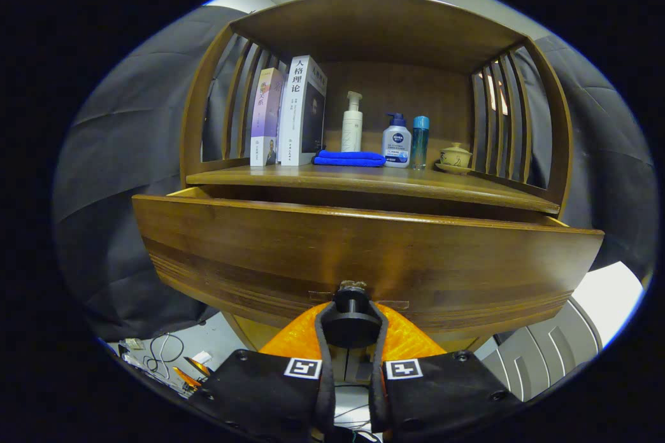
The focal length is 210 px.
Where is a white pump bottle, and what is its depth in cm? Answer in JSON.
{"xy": [352, 123], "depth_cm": 40.2}
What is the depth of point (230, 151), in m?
0.328
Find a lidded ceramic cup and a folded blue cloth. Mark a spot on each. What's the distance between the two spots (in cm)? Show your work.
Lidded ceramic cup: at (455, 155), depth: about 40.5 cm
Folded blue cloth: at (350, 158), depth: about 37.7 cm
Difference in the image plane: about 23.5 cm
Depth difference = 40.5 - 37.7 = 2.8 cm
Straight-line distance = sqrt(difference in the image plane^2 + depth difference^2) = sqrt(23.5^2 + 2.8^2) = 23.7 cm
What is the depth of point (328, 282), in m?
0.148
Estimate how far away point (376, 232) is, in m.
0.131
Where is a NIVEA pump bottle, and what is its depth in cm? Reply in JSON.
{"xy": [397, 141], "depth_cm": 39.8}
